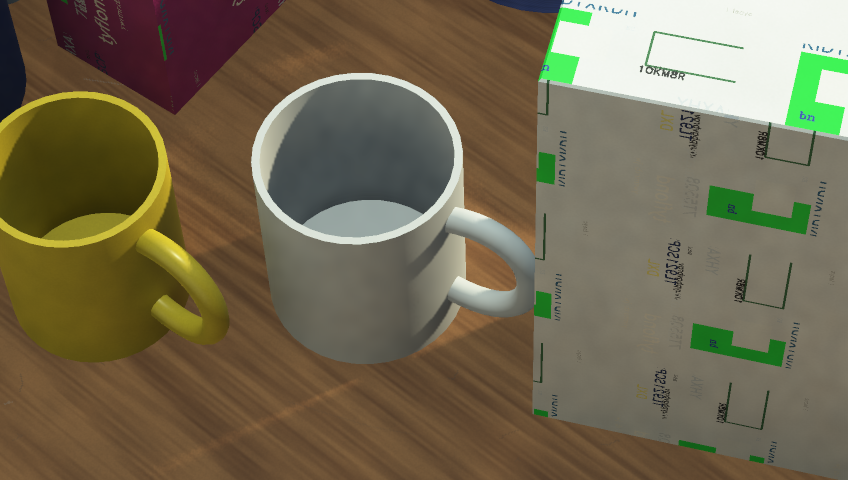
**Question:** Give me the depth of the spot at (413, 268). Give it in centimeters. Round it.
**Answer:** Approx. 87 cm

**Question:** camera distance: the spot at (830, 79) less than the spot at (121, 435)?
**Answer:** Yes

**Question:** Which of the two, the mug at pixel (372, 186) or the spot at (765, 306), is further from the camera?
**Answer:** The mug at pixel (372, 186)

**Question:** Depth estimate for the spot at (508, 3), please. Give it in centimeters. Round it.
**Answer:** Approx. 101 cm

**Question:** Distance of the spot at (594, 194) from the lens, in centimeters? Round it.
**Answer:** Approx. 77 cm

